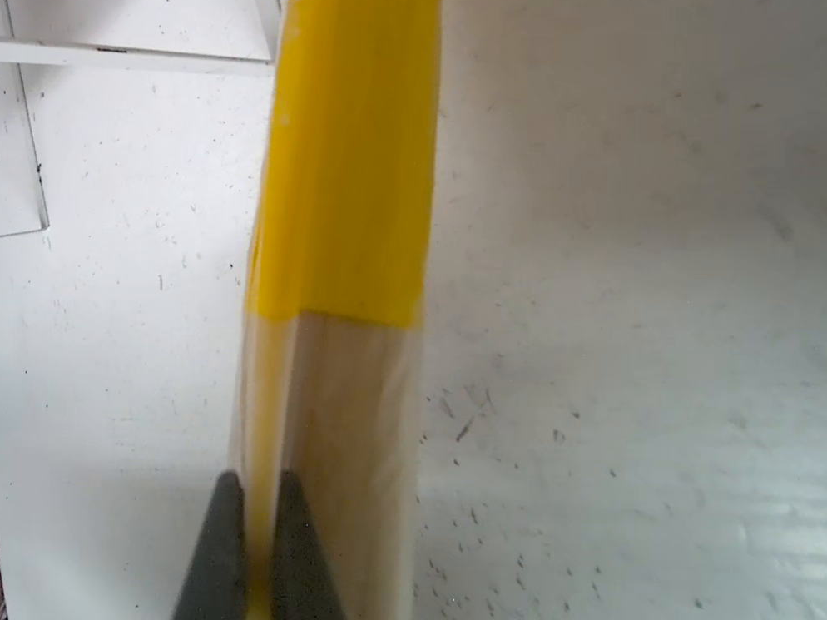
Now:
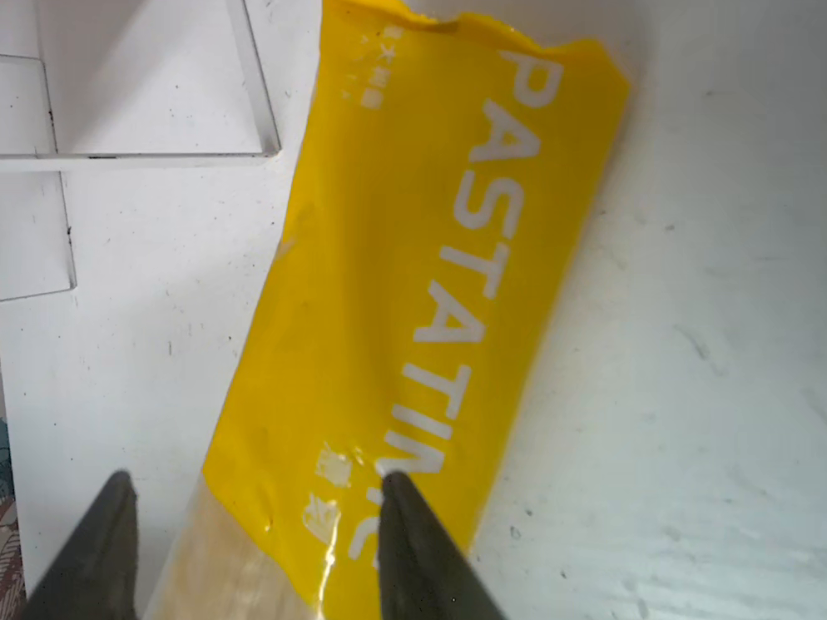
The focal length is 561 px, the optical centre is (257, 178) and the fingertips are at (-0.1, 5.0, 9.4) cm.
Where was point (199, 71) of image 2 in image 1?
out of view
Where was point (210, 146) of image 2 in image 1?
[220, 52]
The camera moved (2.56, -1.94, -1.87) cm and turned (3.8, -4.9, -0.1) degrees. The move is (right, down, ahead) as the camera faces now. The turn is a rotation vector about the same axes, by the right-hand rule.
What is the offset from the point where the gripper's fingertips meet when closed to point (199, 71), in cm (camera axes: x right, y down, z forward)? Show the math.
Same point in image 1: out of view, so can't triangulate
Estimated depth ≈ 31.4 cm
Right of the camera ≈ -3.3 cm
Down from the camera ≈ -5.6 cm
Offset = (right, down, depth) − fingertips = (-3.3, -5.6, 31.4) − (-0.1, 5.0, 9.4) = (-3.2, -10.6, 22.0) cm
Between the fingers? no
